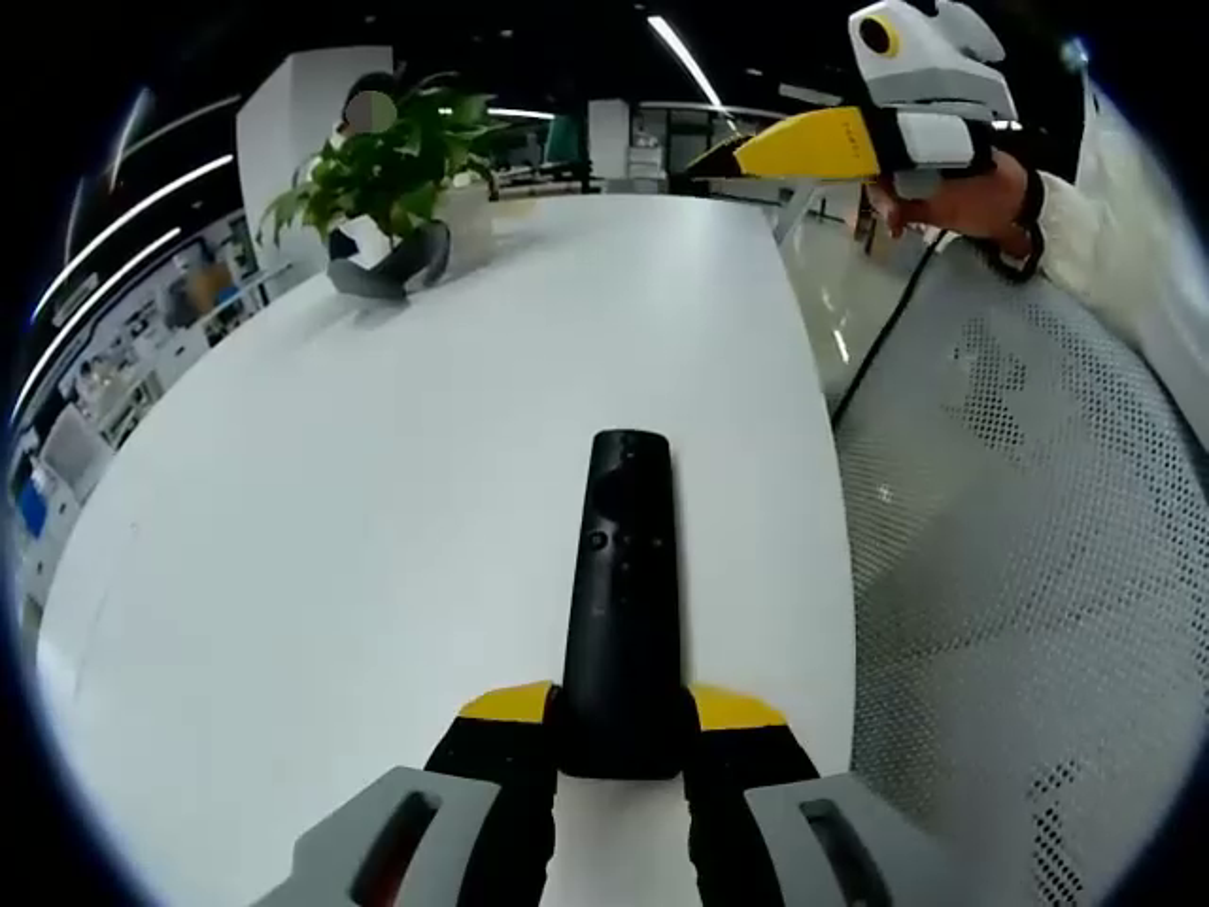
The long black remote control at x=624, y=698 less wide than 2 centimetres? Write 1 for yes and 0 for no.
0

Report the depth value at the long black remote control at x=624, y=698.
I'd estimate 10.0 centimetres.

